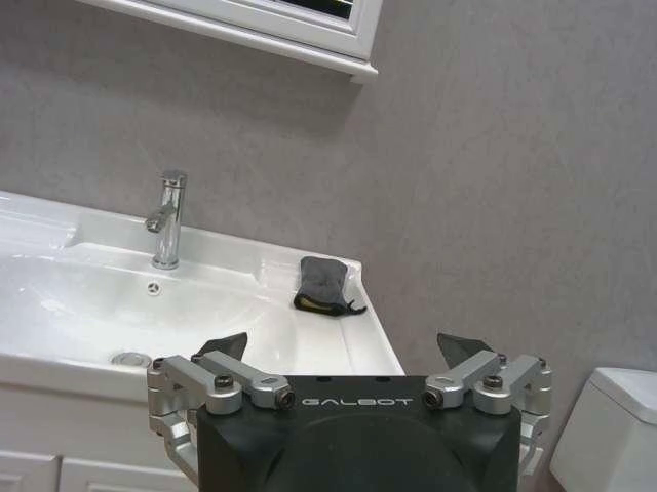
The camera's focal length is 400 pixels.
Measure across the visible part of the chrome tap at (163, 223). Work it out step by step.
Actual size: about 18.8 cm
Edge pixels: (159, 267), (168, 171)
Size in pixels = sqrt((168 - 159)^2 + (267 - 171)^2) = 96 px
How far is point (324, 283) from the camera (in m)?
0.748
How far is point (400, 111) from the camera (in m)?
0.801
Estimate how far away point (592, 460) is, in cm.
93.9
